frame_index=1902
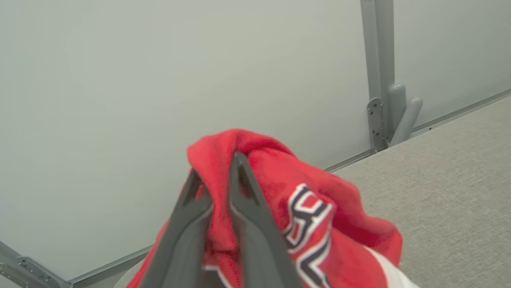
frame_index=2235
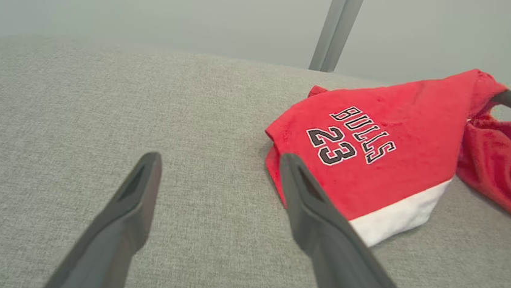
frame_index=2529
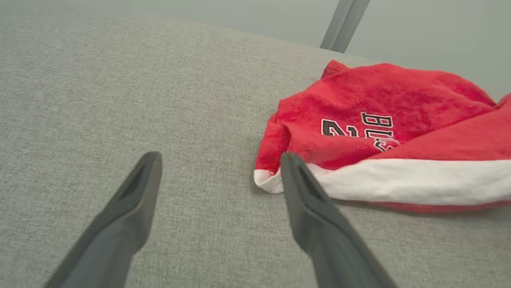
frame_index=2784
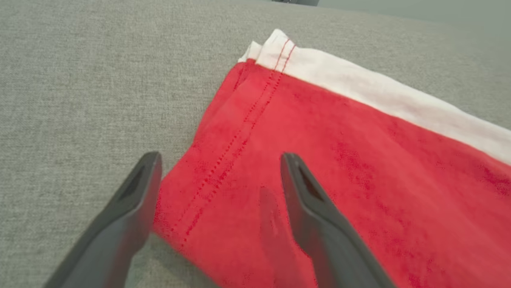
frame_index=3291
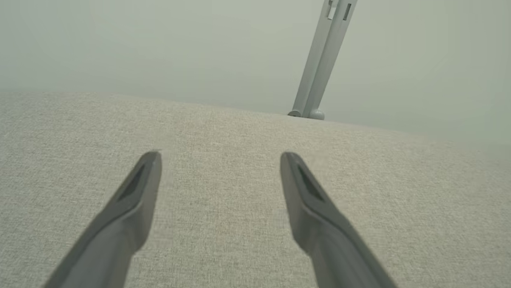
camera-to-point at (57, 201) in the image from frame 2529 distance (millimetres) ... 146
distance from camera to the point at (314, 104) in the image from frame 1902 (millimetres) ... 606
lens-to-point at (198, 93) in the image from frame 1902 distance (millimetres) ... 516
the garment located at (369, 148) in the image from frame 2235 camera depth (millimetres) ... 228
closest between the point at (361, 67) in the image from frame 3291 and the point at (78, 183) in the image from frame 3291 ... point at (78, 183) in the image from frame 3291
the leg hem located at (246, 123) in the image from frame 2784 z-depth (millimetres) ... 146
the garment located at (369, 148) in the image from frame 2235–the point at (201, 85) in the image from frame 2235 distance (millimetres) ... 173
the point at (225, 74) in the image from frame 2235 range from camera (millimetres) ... 348
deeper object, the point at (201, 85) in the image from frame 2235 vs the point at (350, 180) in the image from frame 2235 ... point at (201, 85) in the image from frame 2235
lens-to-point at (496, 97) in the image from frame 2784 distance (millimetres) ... 232
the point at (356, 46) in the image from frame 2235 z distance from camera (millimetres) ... 695
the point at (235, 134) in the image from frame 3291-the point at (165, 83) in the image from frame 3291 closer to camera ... point at (235, 134) in the image from frame 3291
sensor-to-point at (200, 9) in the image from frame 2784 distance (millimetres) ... 206
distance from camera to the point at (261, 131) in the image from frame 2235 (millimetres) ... 267
